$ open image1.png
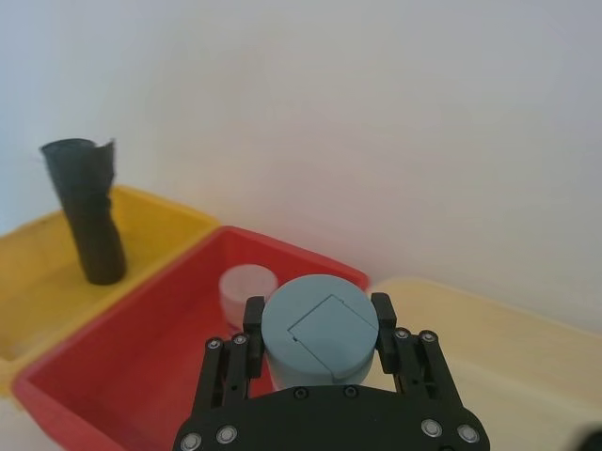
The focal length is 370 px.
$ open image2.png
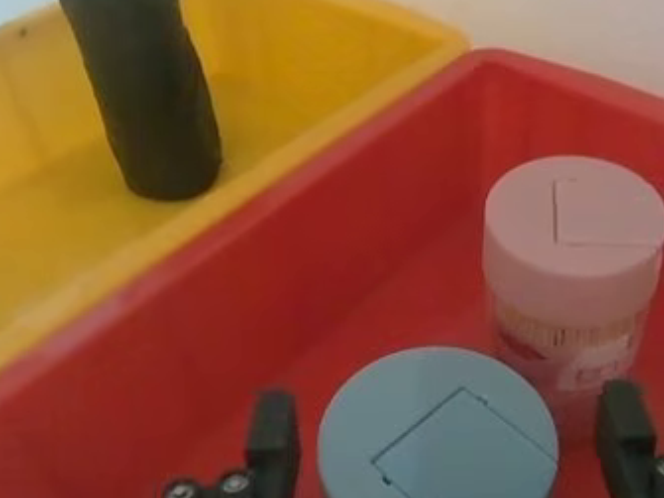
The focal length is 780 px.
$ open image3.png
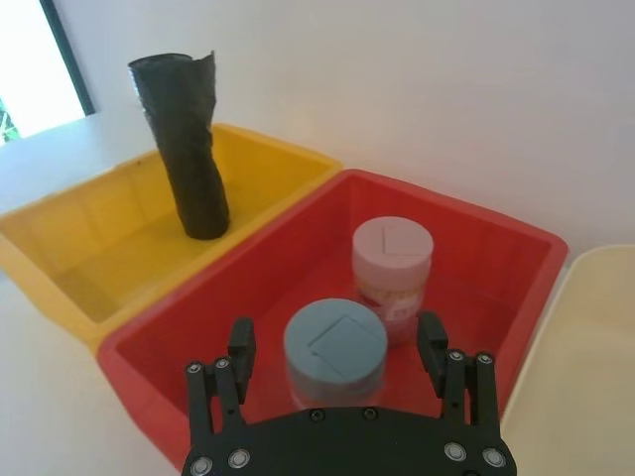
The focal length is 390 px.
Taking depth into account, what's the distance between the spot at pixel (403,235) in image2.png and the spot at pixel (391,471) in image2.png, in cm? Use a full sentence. The direct distance between the spot at pixel (403,235) in image2.png and the spot at pixel (391,471) in image2.png works out to 16.2 cm.
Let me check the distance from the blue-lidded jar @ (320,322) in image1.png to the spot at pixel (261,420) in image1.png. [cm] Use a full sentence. Measured in 3D, the distance from the blue-lidded jar @ (320,322) in image1.png to the spot at pixel (261,420) in image1.png is 5.2 cm.
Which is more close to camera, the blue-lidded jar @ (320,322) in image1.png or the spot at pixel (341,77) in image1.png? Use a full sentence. Checking the blue-lidded jar @ (320,322) in image1.png against the spot at pixel (341,77) in image1.png, the one with less depth is the blue-lidded jar @ (320,322) in image1.png.
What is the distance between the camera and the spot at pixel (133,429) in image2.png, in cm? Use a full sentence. Looking through the camera, the spot at pixel (133,429) in image2.png is about 24.1 cm away.
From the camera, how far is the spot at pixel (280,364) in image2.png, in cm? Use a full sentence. The spot at pixel (280,364) in image2.png appears at a camera distance of 28.0 cm.
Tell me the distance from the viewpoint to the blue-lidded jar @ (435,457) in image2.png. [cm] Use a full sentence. Measured from the camera, the blue-lidded jar @ (435,457) in image2.png is 14.6 cm away.
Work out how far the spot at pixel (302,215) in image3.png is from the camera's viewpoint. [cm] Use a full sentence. In camera coordinates, the spot at pixel (302,215) in image3.png has a depth of 28.8 cm.
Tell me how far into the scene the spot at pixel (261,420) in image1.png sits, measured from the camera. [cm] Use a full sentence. The camera depth at the spot at pixel (261,420) in image1.png is 10.3 cm.
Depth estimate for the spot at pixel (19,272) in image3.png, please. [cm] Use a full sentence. The spot at pixel (19,272) in image3.png lies at roughly 26.2 cm from the camera.
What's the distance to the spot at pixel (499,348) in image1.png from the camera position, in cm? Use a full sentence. Measured from the camera, the spot at pixel (499,348) in image1.png is 31.4 cm away.
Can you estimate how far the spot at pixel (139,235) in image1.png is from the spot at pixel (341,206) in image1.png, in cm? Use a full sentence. Between the spot at pixel (341,206) in image1.png and the spot at pixel (139,235) in image1.png, the distance is 26.1 cm.
